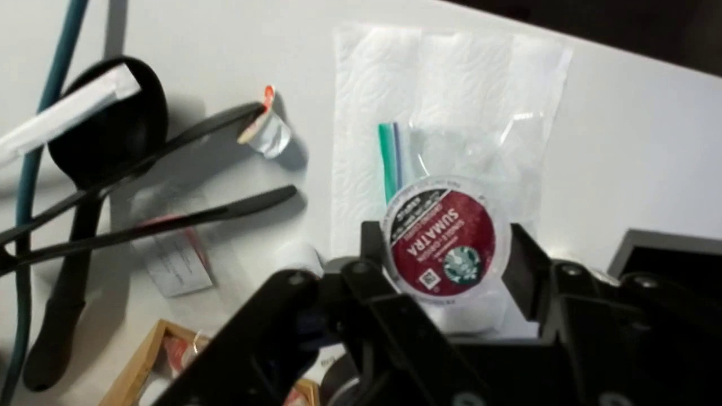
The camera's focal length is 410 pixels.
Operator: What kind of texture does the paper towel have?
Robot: It has a quilted, embossed texture.
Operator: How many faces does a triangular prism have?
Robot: Five faces.
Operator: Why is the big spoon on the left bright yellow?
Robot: It's actually black.
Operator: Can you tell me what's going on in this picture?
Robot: A black robotic gripper holds a Starbucks coffee pod over a white surface with a paper towel, a clear plastic bag, black utensils and other small items.
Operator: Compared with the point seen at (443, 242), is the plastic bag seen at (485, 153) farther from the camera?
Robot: Yep
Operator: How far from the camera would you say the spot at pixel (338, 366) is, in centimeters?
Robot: 41.0 centimeters
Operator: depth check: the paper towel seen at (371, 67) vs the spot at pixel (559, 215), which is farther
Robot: The spot at pixel (559, 215)
